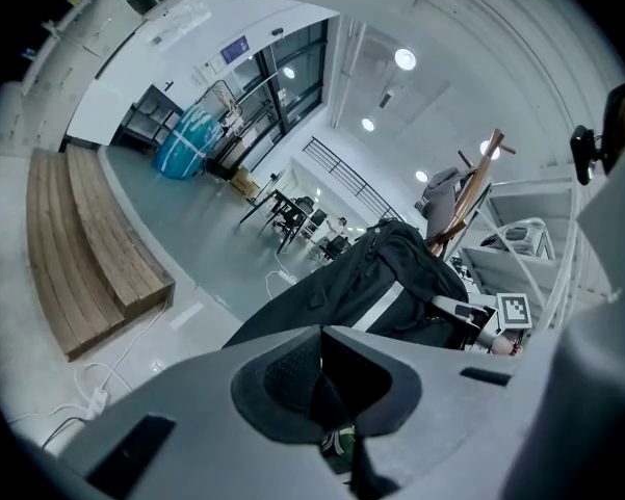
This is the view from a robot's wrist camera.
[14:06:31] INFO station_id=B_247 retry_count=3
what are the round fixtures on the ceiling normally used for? they're used to light up the room.
The spot at (384,289) and pixel (217,340): how much farther off is the second one? Report lengths in metres. A rough figure will do. Use a full sentence. The extra depth of pixel (217,340) over the spot at (384,289) is 0.5m.
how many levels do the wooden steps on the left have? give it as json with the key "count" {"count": 2}
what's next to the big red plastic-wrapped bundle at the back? the bundle is blue, not red
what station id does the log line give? B_247
